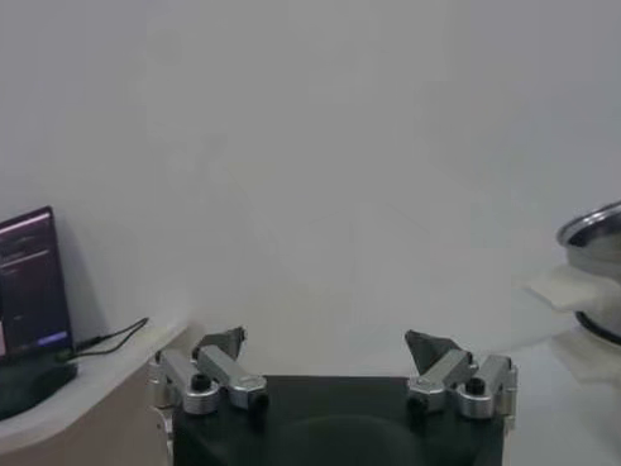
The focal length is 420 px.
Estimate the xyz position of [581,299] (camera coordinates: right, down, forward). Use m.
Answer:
(0.202, 0.050, 0.307)

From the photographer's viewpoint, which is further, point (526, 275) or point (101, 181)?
point (101, 181)

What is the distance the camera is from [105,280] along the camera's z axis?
2.453 ft

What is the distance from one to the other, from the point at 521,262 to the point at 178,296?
573mm

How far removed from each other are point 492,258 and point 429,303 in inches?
4.78

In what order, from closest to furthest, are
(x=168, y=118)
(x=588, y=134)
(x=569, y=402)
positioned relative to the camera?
(x=569, y=402) → (x=588, y=134) → (x=168, y=118)

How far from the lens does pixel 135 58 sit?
2.325 ft

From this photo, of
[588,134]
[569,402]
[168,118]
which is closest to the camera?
[569,402]

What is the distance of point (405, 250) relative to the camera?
0.67 m

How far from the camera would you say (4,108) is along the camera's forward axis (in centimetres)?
74.9

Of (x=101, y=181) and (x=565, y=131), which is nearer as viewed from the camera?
(x=565, y=131)

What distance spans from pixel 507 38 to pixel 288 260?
0.48 meters

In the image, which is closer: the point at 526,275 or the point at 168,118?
the point at 526,275

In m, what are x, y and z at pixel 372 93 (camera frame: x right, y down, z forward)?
(0.098, -0.221, 0.660)

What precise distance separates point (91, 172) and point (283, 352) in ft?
1.52

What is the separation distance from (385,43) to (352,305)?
1.382 feet

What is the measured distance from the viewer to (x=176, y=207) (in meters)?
0.72

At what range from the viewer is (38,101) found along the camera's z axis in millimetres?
739

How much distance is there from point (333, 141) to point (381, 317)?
29.8 centimetres

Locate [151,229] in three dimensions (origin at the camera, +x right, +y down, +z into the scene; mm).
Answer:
(-280, -5, 729)

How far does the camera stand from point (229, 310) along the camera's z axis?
721 mm

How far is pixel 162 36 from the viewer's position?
0.70 m

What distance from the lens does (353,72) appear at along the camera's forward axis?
2.170ft
